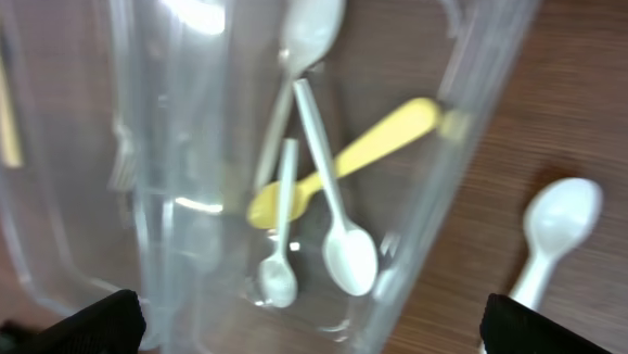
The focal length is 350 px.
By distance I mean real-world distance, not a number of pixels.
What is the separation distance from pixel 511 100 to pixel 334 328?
0.234 metres

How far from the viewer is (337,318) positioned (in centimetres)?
31.2

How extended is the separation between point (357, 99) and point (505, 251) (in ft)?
0.480

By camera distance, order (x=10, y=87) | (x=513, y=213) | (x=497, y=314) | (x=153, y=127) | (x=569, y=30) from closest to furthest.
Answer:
(x=497, y=314), (x=569, y=30), (x=513, y=213), (x=153, y=127), (x=10, y=87)

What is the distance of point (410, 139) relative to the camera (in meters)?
0.224

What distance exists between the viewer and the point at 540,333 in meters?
0.072

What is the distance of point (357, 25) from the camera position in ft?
0.727

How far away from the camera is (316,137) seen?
249 mm

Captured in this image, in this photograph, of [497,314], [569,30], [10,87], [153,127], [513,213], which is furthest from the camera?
[10,87]

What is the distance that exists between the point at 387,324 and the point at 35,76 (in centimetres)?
39.2

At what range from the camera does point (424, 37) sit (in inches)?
8.36

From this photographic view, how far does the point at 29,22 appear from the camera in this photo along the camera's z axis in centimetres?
30.5

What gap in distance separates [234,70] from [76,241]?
0.296m

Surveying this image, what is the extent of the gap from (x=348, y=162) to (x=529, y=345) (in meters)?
0.177

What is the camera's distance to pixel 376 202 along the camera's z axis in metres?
0.260

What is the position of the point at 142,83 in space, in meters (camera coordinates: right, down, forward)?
(-0.142, -0.077, 0.289)

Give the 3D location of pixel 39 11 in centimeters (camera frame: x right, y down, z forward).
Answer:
(-23.5, -14.2, 29.8)

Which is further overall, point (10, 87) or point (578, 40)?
point (10, 87)

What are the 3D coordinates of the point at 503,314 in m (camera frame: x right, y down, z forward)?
(0.046, 0.033, 0.085)

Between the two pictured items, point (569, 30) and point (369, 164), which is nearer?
point (569, 30)

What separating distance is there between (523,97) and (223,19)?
0.660 ft

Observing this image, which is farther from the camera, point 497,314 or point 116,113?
point 116,113

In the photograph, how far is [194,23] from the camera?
255mm
